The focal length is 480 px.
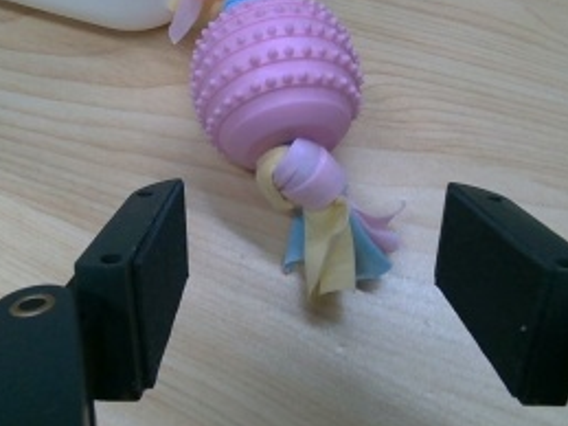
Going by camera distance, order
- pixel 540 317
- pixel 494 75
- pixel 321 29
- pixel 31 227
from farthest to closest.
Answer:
pixel 494 75 → pixel 31 227 → pixel 321 29 → pixel 540 317

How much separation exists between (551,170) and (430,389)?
0.322 feet

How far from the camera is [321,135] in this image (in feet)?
0.477

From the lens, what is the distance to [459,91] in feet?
0.656

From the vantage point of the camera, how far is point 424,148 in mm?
186

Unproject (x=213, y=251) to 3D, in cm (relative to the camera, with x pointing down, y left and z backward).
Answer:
(1.3, 2.4, -16.4)

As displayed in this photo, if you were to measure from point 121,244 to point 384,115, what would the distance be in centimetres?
14.3

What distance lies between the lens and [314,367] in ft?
0.488

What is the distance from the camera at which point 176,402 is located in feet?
0.468

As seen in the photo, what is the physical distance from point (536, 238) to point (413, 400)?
8.4 cm

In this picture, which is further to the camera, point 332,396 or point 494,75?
point 494,75

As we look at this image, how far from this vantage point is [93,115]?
18.9 cm

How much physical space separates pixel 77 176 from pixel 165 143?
0.114 ft

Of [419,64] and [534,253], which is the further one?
[419,64]

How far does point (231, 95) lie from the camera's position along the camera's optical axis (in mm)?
138

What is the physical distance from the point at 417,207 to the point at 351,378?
6.6cm

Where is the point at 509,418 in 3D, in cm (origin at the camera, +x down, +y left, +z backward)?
(6.1, -6.7, -14.4)

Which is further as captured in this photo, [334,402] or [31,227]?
[31,227]

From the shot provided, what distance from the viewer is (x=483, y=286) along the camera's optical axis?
0.290ft

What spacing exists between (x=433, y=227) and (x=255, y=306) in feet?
0.227

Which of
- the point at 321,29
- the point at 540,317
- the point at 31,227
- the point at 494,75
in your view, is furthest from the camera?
the point at 494,75

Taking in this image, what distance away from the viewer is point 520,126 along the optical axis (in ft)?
0.632

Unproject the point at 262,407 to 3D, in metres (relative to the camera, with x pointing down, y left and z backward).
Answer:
(0.058, 0.007, -0.143)
